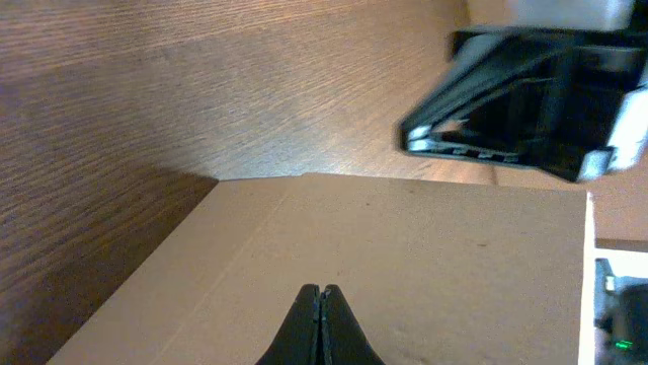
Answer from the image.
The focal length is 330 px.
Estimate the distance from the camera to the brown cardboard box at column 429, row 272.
Roughly 11.9cm

